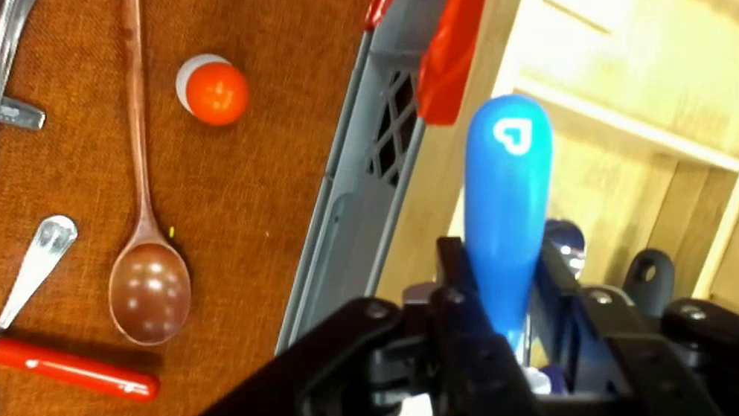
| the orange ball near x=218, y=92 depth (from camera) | 11 in |
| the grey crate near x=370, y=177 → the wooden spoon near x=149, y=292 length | 6 in |
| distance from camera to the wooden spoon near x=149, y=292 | 13 in |
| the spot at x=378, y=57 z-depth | 13 in |
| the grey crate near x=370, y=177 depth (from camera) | 12 in |
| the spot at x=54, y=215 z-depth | 12 in |
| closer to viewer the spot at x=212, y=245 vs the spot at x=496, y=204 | The spot at x=496, y=204 |
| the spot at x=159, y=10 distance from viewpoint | 12 in |
